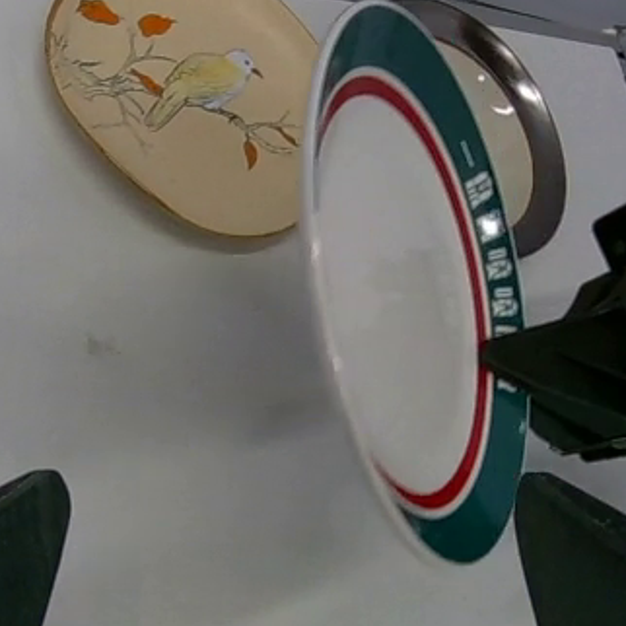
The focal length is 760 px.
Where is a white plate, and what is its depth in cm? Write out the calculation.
Location: (401, 212)
Endpoints: (365, 2), (466, 560)
Span in pixels = √((466 - 365)² + (560 - 2)²) = 567 px
Physical span ≈ 20.3 cm
Distance = focal length × physical span / span in pixels = 760 × 20.3 / 567 = 27.2 cm
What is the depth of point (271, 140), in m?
0.51
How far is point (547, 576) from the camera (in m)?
0.13
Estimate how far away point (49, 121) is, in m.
0.44
